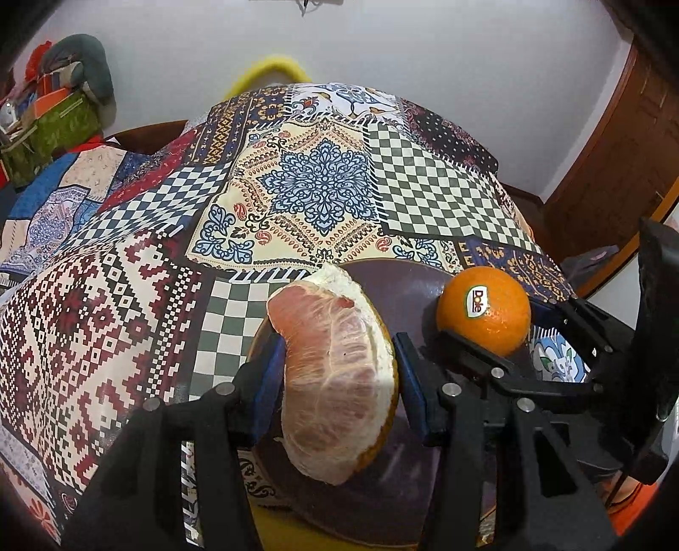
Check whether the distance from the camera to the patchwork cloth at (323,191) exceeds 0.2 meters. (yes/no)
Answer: Yes.
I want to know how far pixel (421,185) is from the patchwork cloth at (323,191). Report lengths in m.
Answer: 0.127
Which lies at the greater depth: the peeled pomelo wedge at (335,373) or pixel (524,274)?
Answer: pixel (524,274)
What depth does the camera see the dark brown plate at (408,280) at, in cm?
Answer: 18.8
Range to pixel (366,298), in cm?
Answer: 12.3
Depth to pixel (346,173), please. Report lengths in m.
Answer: 0.273
